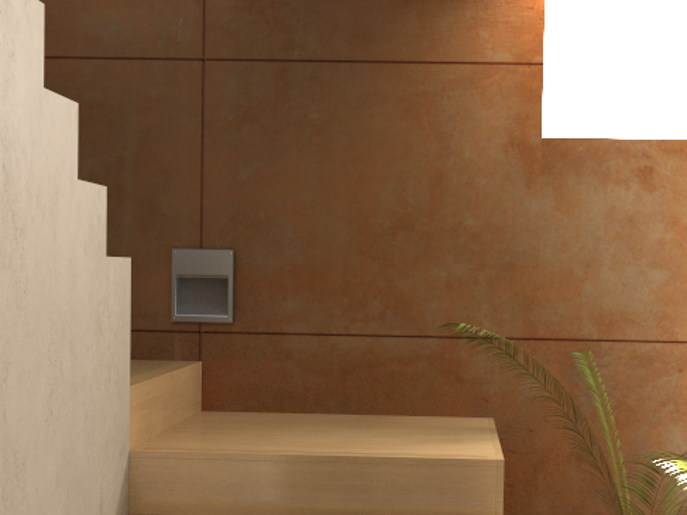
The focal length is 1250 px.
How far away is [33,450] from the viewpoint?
107 inches

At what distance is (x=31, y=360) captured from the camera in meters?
2.71

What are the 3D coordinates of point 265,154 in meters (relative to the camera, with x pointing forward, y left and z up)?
(4.51, 0.27, 0.37)

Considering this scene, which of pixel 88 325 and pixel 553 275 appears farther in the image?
pixel 553 275

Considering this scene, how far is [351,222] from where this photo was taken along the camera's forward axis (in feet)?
14.7

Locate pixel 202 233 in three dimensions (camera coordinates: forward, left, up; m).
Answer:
(4.53, 0.50, 0.08)

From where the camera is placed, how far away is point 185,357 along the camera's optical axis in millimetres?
4524

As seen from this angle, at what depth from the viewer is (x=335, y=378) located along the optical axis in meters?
4.47

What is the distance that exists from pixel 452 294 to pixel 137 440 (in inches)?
52.9

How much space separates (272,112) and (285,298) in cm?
66

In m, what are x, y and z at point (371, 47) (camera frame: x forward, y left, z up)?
(4.48, -0.10, 0.74)

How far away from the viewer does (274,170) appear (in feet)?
14.8

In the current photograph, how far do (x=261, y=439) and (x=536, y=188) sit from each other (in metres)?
1.38

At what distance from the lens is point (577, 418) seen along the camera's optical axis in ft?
13.2

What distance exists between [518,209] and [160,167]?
4.23 feet

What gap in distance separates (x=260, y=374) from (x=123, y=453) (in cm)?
109

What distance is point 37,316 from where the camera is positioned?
2746mm

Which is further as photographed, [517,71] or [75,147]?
[517,71]

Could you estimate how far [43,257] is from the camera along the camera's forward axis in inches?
110

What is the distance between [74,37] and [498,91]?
1527mm
